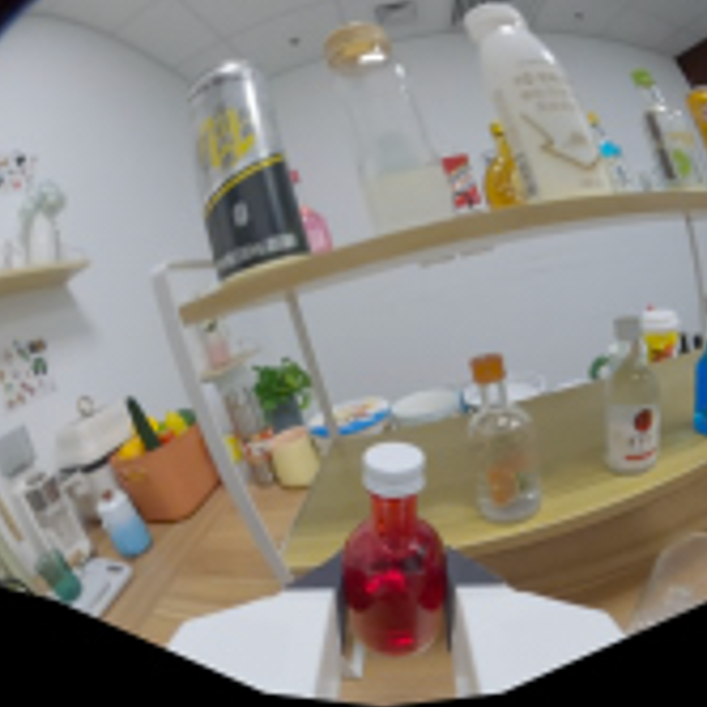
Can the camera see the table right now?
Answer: Yes
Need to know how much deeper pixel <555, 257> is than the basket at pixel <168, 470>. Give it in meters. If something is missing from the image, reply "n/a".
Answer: About 1.188 meters
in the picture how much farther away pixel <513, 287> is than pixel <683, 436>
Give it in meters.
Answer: About 1.676 meters
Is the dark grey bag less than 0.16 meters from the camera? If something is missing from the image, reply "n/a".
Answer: n/a
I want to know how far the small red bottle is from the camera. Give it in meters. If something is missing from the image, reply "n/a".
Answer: About 0.094 meters
